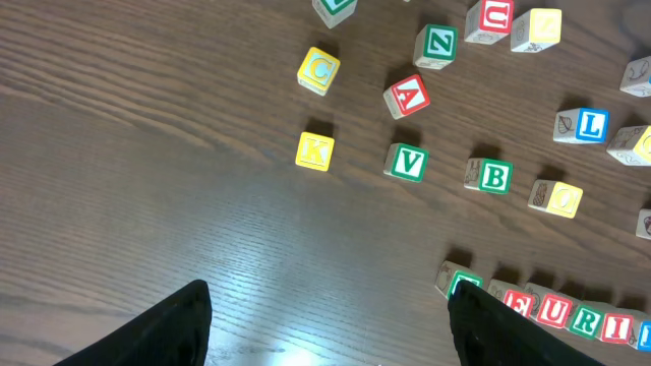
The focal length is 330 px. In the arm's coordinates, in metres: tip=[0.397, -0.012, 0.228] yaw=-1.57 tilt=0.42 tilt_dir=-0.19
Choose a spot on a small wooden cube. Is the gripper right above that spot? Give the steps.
Small wooden cube: at (536, 25)
Going straight down, the gripper lands at: (306, 205)
Error right in the image: about 0.207 m
Error up in the image: about 0.171 m
Image right, in the arm's axes = (cos(yaw), sin(yaw)) = (cos(-1.57), sin(-1.57)) = (0.001, -1.000)
Image up, in the arm's axes = (-sin(yaw), cos(yaw)) = (1.000, 0.001)
Move = error right * image right + error up * image up = 0.207 * (0.001, -1.000) + 0.171 * (1.000, 0.001) = (0.171, -0.207) m
Target = tip + move = (0.397, -0.012) + (0.171, -0.207) = (0.568, -0.219) m
Distance to move = sqrt(0.171^2 + (-0.207)^2) = 0.268 m
Lined up (within 0.02 m)? 0.268 >= 0.02, so no
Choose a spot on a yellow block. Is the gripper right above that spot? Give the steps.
Yellow block: at (315, 143)
Going straight down, the gripper lands at: (306, 205)
Error right in the image: about 0.007 m
Error up in the image: about 0.059 m
Image right, in the arm's axes = (cos(yaw), sin(yaw)) = (cos(-1.57), sin(-1.57)) = (0.001, -1.000)
Image up, in the arm's axes = (-sin(yaw), cos(yaw)) = (1.000, 0.001)
Move = error right * image right + error up * image up = 0.007 * (0.001, -1.000) + 0.059 * (1.000, 0.001) = (0.059, -0.007) m
Target = tip + move = (0.397, -0.012) + (0.059, -0.007) = (0.456, -0.019) m
Distance to move = sqrt(0.059^2 + (-0.007)^2) = 0.059 m
Lined up (within 0.02 m)? 0.059 >= 0.02, so no
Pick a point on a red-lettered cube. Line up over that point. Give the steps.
Red-lettered cube: at (405, 96)
Going straight down, the gripper lands at: (306, 205)
Error right in the image: about 0.086 m
Error up in the image: about 0.104 m
Image right, in the arm's axes = (cos(yaw), sin(yaw)) = (cos(-1.57), sin(-1.57)) = (0.001, -1.000)
Image up, in the arm's axes = (-sin(yaw), cos(yaw)) = (1.000, 0.001)
Move = error right * image right + error up * image up = 0.086 * (0.001, -1.000) + 0.104 * (1.000, 0.001) = (0.104, -0.086) m
Target = tip + move = (0.397, -0.012) + (0.104, -0.086) = (0.501, -0.098) m
Distance to move = sqrt(0.104^2 + (-0.086)^2) = 0.135 m
Lined up to begin with (within 0.02 m)? 0.135 >= 0.02, so no
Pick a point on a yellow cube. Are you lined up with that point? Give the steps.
Yellow cube: at (319, 67)
Going straight down, the gripper lands at: (306, 205)
Error right in the image: about 0.009 m
Error up in the image: about 0.126 m
Image right, in the arm's axes = (cos(yaw), sin(yaw)) = (cos(-1.57), sin(-1.57)) = (0.001, -1.000)
Image up, in the arm's axes = (-sin(yaw), cos(yaw)) = (1.000, 0.001)
Move = error right * image right + error up * image up = 0.009 * (0.001, -1.000) + 0.126 * (1.000, 0.001) = (0.126, -0.009) m
Target = tip + move = (0.397, -0.012) + (0.126, -0.009) = (0.523, -0.021) m
Distance to move = sqrt(0.126^2 + (-0.009)^2) = 0.126 m
Lined up (within 0.02 m)? 0.126 >= 0.02, so no
